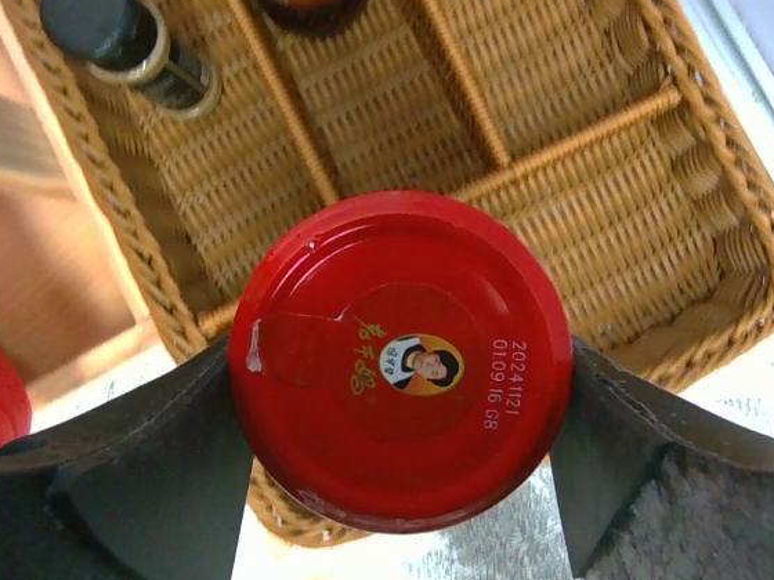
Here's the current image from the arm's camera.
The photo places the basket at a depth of 0.31 m.
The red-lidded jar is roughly 0.06 m across.
